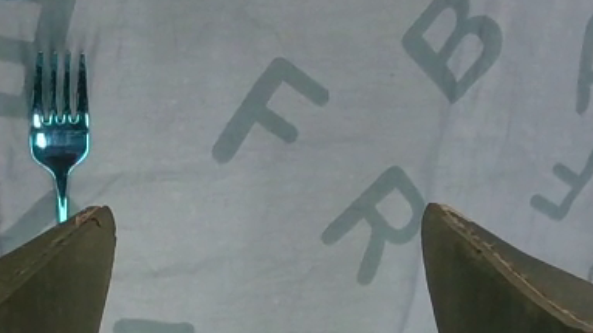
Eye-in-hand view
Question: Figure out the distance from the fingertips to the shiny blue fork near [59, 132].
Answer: 13.8 centimeters

